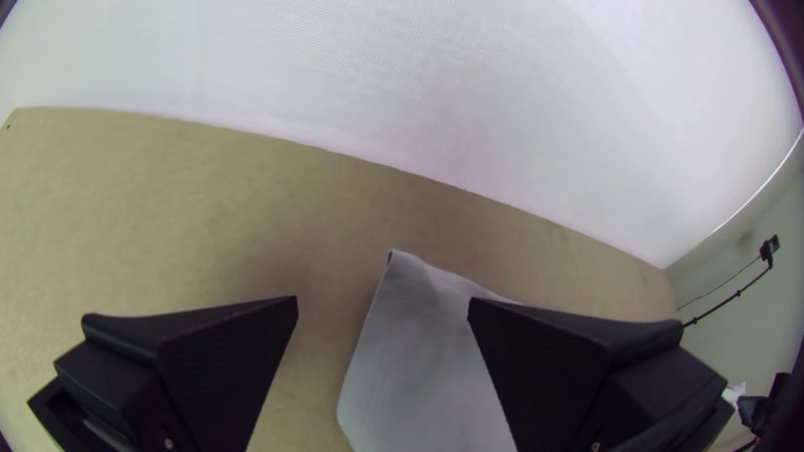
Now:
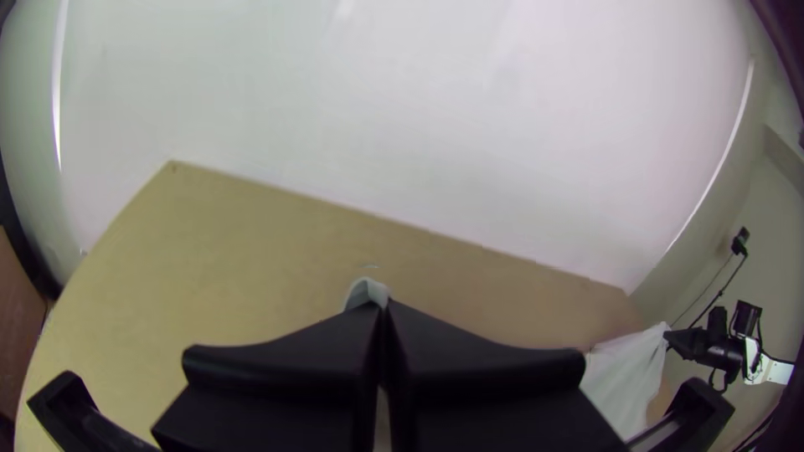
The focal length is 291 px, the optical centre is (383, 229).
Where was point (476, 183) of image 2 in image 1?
[564, 95]
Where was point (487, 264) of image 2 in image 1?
[551, 258]
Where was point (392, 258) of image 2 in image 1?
[349, 288]
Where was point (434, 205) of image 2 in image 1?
[466, 129]
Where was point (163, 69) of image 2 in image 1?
out of view
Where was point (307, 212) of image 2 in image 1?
[148, 164]
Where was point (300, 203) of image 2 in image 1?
[142, 143]
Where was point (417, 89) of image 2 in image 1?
out of view
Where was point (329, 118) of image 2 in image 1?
out of view
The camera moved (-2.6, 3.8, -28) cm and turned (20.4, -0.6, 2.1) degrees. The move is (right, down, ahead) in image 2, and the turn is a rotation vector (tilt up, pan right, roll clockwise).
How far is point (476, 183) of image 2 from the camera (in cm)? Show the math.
In image 1: (564, 95)
Lens distortion: too large to triangulate
Estimated depth ~ 46.4 cm
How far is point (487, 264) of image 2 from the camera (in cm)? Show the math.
In image 1: (551, 258)
Lens distortion: too large to triangulate
Estimated depth ~ 48.7 cm
